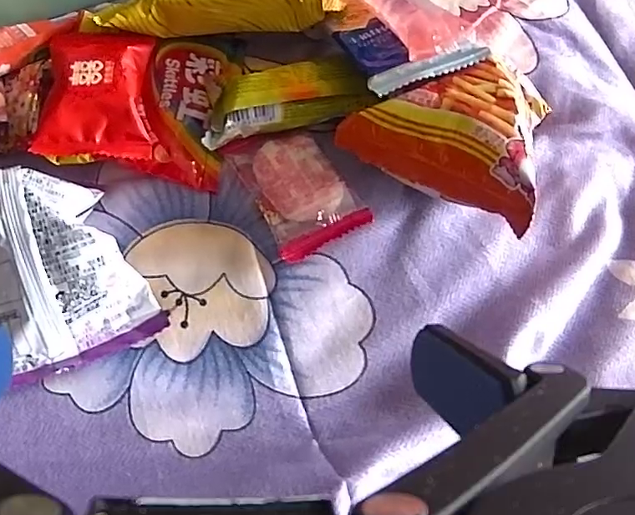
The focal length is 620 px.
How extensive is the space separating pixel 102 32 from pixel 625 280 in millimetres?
273

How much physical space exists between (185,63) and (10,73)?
8.9 cm

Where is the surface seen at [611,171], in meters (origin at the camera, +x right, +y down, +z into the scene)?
(0.150, -0.039, 0.290)

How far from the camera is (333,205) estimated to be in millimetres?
261

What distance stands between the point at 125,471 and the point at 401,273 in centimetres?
13.6

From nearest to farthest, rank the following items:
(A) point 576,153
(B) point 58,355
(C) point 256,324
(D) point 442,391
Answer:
(D) point 442,391, (B) point 58,355, (C) point 256,324, (A) point 576,153

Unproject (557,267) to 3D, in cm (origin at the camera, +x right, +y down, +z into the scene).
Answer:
(10.8, 0.7, 26.6)

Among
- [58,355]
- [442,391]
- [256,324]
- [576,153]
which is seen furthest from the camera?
[576,153]

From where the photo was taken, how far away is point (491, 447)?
0.073m

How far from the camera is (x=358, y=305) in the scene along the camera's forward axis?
0.835ft

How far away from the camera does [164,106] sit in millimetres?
264

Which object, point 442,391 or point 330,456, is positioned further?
point 330,456

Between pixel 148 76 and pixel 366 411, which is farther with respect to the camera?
pixel 148 76

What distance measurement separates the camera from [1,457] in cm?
21.4

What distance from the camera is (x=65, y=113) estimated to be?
0.238 metres

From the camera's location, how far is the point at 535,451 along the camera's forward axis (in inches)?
2.96

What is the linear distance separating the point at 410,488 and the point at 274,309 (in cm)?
18.8

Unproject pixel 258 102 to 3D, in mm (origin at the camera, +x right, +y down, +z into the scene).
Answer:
(-24, -66, 258)

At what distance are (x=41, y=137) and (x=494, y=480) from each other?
0.228 meters

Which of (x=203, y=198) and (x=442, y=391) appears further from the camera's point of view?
(x=203, y=198)

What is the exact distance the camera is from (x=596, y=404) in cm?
8.7

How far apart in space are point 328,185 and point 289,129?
3.5cm

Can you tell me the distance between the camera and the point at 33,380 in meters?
0.223
